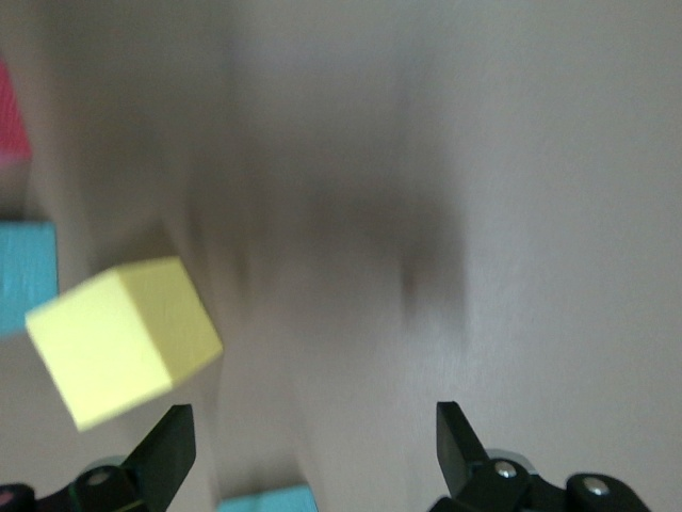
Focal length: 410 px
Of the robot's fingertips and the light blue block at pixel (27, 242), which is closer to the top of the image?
The light blue block at pixel (27, 242) is closer to the top edge than the robot's fingertips.
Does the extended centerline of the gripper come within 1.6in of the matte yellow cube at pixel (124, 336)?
No.
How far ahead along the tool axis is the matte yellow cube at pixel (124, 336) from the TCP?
Still 1.5in.
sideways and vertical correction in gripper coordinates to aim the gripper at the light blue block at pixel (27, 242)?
It's 7.0in to the left and 2.3in up in the gripper's frame.
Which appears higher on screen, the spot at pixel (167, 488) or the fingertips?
In the shot, the fingertips appear higher than the spot at pixel (167, 488).
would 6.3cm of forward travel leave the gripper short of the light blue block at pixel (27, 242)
Yes.
